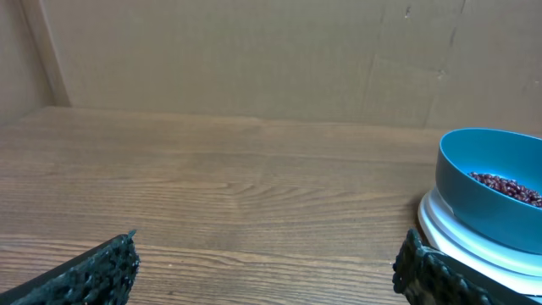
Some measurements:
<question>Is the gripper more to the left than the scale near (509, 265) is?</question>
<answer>yes</answer>
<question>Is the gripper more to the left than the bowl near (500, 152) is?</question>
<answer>yes</answer>
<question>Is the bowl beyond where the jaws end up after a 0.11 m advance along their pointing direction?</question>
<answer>yes</answer>
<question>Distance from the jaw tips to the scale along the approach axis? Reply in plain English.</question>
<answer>The approach-axis offset between the TCP and the scale is 0.116 m.</answer>
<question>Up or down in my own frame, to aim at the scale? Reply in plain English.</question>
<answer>To aim directly at the scale, the end effector must shift, in its own camera frame, down.</answer>
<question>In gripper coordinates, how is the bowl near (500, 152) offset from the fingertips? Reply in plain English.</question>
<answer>In the end effector's own frame, reaching the bowl near (500, 152) takes a move of 0.296 m right, 0.083 m down and 0.248 m forward.</answer>
